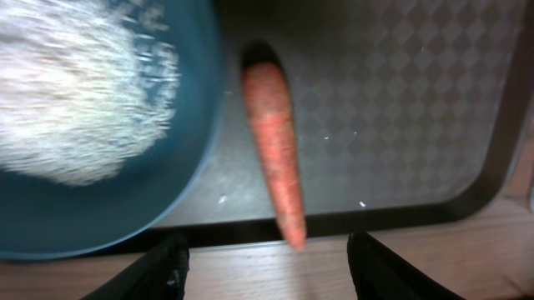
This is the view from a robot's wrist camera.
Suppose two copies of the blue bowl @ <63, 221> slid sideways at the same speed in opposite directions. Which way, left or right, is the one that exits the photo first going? left
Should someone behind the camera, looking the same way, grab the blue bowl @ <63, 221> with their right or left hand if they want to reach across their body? right
